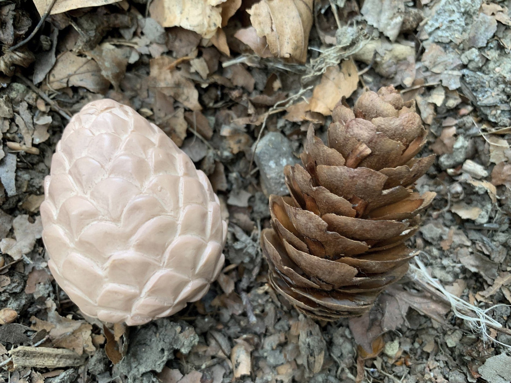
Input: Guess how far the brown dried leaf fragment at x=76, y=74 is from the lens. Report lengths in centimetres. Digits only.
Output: 16.8
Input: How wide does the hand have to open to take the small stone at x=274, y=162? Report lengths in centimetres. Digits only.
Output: 1.5
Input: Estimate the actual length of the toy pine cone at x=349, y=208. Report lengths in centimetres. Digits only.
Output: 6.5
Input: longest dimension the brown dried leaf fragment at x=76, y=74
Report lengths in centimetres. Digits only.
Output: 2.0
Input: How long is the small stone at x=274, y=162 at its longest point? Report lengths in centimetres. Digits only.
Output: 2.2
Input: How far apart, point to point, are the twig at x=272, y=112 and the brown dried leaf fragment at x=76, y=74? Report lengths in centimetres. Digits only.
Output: 6.9
